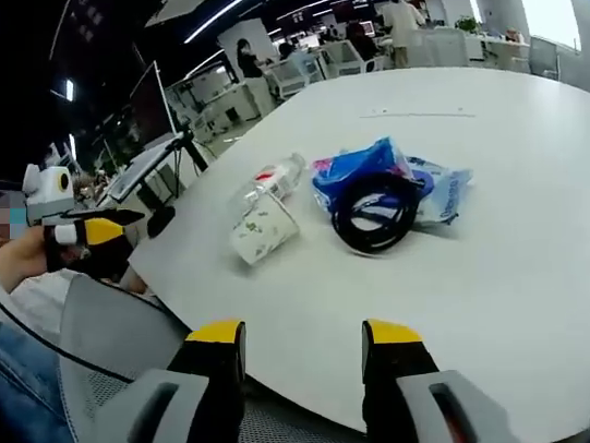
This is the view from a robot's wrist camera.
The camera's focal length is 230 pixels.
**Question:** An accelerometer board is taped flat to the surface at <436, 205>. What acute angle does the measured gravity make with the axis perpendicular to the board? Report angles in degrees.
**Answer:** 16°

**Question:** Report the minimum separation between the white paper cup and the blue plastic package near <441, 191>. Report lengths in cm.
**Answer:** 4.4 cm

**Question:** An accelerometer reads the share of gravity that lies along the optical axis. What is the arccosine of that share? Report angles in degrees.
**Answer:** 51°

